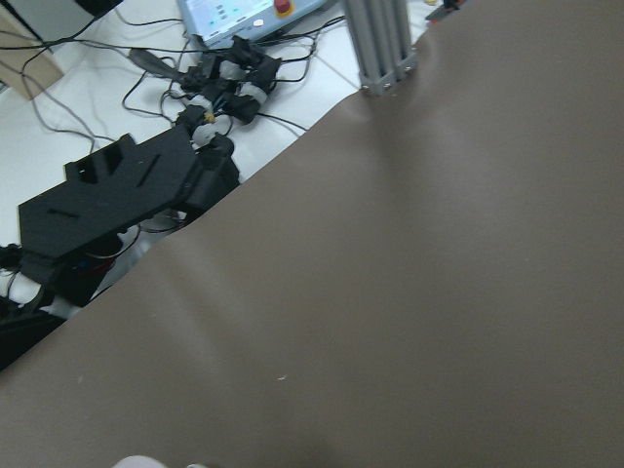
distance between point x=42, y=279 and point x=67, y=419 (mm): 163
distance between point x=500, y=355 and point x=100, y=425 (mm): 395
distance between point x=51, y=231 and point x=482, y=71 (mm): 540
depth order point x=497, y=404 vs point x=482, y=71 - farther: point x=482, y=71
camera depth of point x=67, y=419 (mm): 476
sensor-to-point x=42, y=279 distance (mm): 530
